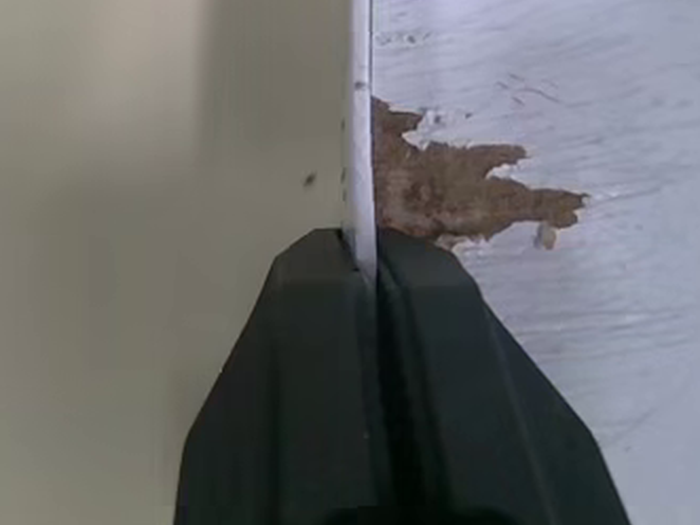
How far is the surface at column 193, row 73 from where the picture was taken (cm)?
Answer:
12.7 cm
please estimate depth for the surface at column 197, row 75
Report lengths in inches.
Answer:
5.0 in
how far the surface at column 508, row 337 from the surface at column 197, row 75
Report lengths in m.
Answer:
0.073 m
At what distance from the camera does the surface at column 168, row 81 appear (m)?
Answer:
0.126 m
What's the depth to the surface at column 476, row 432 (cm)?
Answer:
6.5 cm
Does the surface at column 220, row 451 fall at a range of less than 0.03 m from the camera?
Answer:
no
